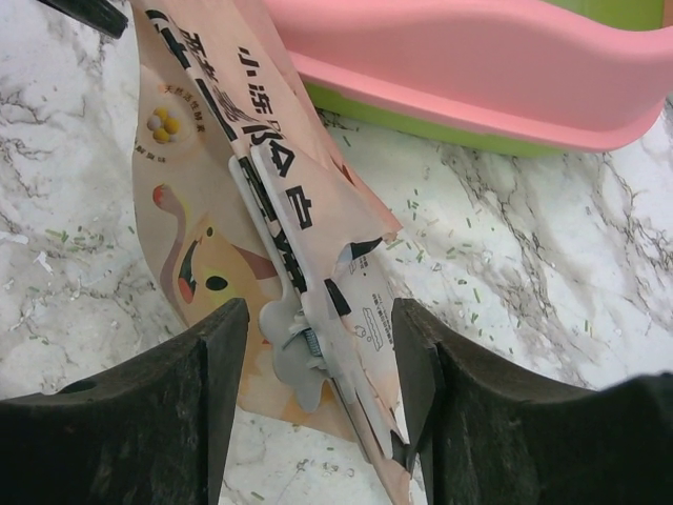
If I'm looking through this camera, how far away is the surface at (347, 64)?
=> 24.8cm
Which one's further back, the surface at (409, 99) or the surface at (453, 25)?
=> The surface at (409, 99)
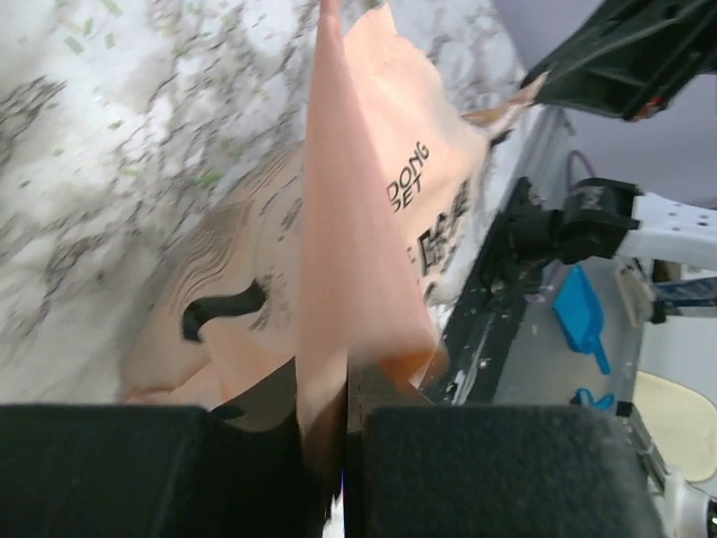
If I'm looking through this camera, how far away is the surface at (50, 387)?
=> 23.9cm
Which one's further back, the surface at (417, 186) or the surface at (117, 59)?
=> The surface at (117, 59)
